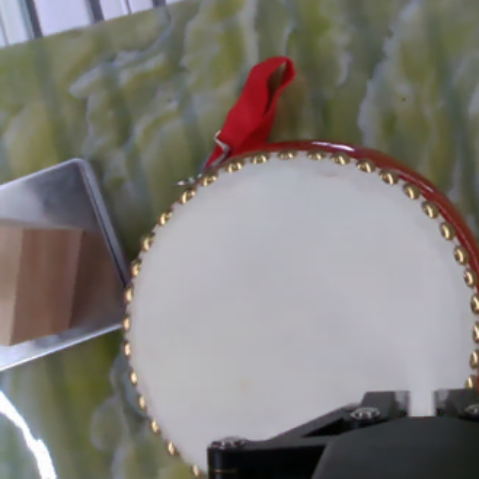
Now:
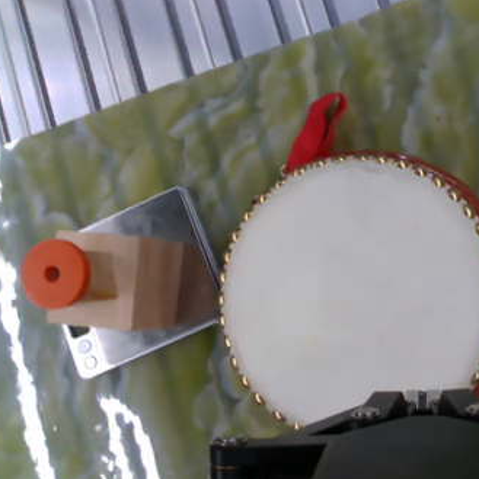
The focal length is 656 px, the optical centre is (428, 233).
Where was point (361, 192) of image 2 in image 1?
[314, 195]
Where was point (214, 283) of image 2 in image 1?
[120, 280]
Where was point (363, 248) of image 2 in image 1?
[313, 265]
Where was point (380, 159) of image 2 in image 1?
[340, 158]
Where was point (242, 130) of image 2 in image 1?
[161, 92]
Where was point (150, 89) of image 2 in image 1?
[46, 33]
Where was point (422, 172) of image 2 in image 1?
[392, 178]
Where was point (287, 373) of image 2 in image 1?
[209, 415]
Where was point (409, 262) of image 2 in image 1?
[370, 286]
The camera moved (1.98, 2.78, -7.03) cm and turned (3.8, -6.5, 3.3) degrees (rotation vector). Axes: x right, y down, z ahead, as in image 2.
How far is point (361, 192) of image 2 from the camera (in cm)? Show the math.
In image 1: (314, 195)
Lens distortion: small
Without the rotation = (314, 195) rotated by (-3.8, 6.5, -3.3) degrees = (389, 243)
Shift in y = 243 - 192 = 51 px
Pixels from centre = 243 - 233 = 10 px
Depth = (focal length * move down - pixels from centre * move ahead) / shift = (656 * 2.78 - 10 * (-7.03)) / 51 = (1823.68 - (-70.3)) / 51 = 1893.98 / 51 = 37.1 cm
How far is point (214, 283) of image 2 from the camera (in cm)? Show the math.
In image 1: (120, 280)
Lens distortion: small
Without the rotation = (120, 280) rotated by (-3.8, 6.5, -3.3) degrees = (209, 336)
Shift in y = 336 - 283 = 53 px
Pixels from centre = 336 - 233 = 103 px
Depth = (focal length * move down - pixels from centre * move ahead) / shift = (656 * 2.78 - 103 * (-7.03)) / 53 = (1823.68 - (-724.09)) / 53 = 2547.77 / 53 = 48.1 cm
